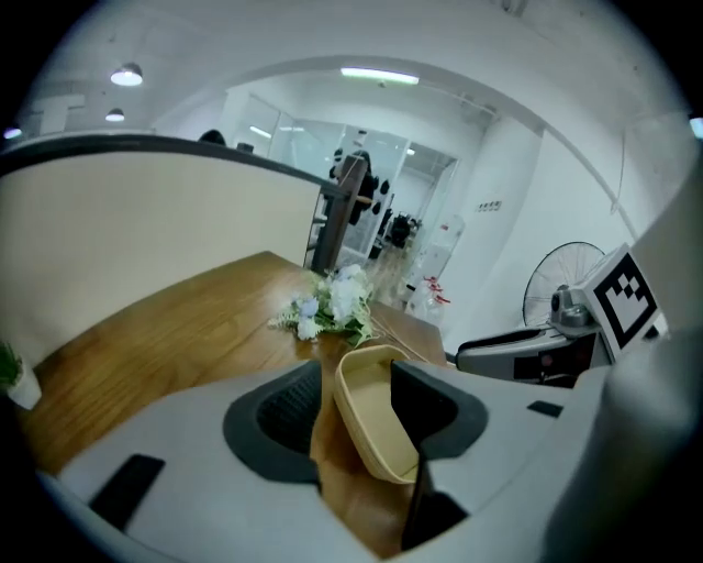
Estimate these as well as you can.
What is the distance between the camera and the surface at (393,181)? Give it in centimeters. 265.6 centimeters
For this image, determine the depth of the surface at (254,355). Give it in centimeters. 21.5 centimeters
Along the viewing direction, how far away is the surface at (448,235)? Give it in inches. 77.0 inches
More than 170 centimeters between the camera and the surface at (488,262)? No
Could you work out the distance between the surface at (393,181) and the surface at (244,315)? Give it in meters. 3.127 meters
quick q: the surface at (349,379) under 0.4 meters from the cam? Yes
